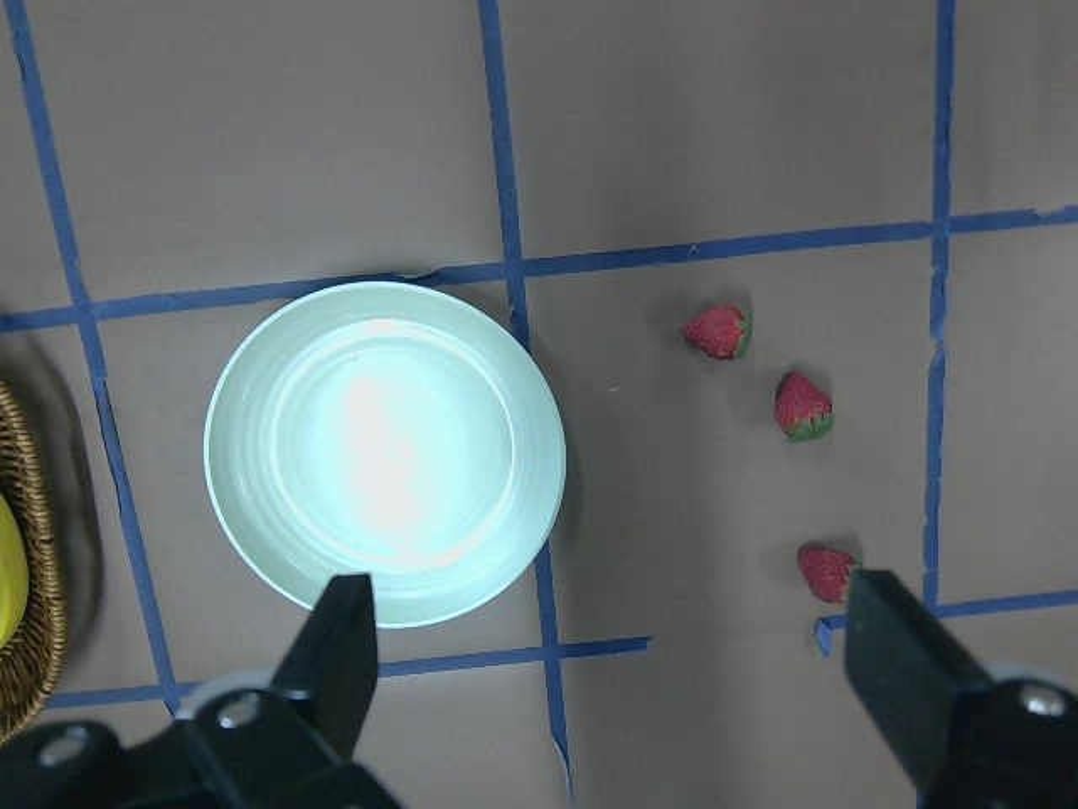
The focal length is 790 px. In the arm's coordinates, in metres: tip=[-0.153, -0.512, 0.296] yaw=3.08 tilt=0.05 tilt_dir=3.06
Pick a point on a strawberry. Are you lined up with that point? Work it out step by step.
Strawberry: pixel (720, 329)
Going straight down, the gripper lands at: (557, 362)
Error right in the picture ≈ 0.086 m
Error up in the picture ≈ 0.021 m
Picture right, in the arm's axes = (cos(yaw), sin(yaw)) = (cos(3.08), sin(3.08)) = (-0.998, 0.062)
Picture up, in the arm's axes = (-sin(yaw), cos(yaw)) = (-0.062, -0.998)
Move = error right · picture right + error up · picture up = 0.086 · (-0.998, 0.062) + 0.021 · (-0.062, -0.998) = (-0.087, -0.016) m
Target = tip + move = (-0.153, -0.512) + (-0.087, -0.016) = (-0.240, -0.528) m
Length of the move = √((-0.087)² + (-0.016)²) = 0.088 m
Lined up (within 0.02 m)? 0.088 ≥ 0.02, so no
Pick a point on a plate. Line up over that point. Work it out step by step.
Plate: pixel (383, 439)
Going straight down, the gripper lands at: (557, 362)
Error right in the picture ≈ -0.101 m
Error up in the picture ≈ -0.040 m
Picture right, in the arm's axes = (cos(yaw), sin(yaw)) = (cos(3.08), sin(3.08)) = (-0.998, 0.062)
Picture up, in the arm's axes = (-sin(yaw), cos(yaw)) = (-0.062, -0.998)
Move = error right · picture right + error up · picture up = -0.101 · (-0.998, 0.062) + (-0.040) · (-0.062, -0.998) = (0.103, 0.034) m
Target = tip + move = (-0.153, -0.512) + (0.103, 0.034) = (-0.050, -0.478) m
Length of the move = √(0.103² + 0.034²) = 0.108 m
Lined up before moving (within 0.02 m)? 0.108 ≥ 0.02, so no
